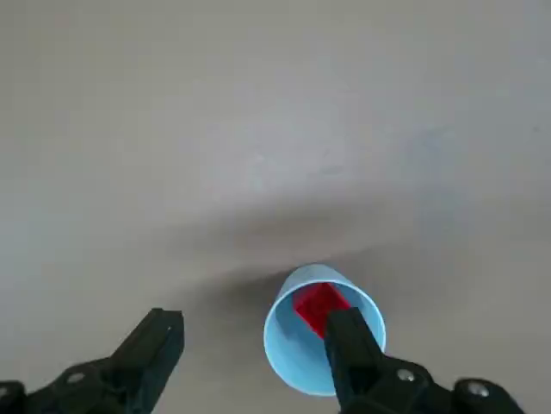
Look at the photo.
Operator: Depth reading at the surface at (136,200)? I need it in millimeters. Format: JSON
Robot: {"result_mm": 287}
Operator: Depth reading at the red block seen at (315,306)? I need it in millimeters. Format: JSON
Robot: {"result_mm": 230}
Operator: Depth reading at the surface at (18,42)? I need it in millimeters. Format: JSON
Robot: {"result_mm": 279}
Operator: Depth reading at the surface at (447,92)? I need it in millimeters. Format: JSON
Robot: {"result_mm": 275}
Operator: Depth reading at the surface at (485,389)? I need it in millimeters. Format: JSON
Robot: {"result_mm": 86}
Operator: Depth reading at the surface at (321,370)? I need it in millimeters. Format: JSON
Robot: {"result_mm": 230}
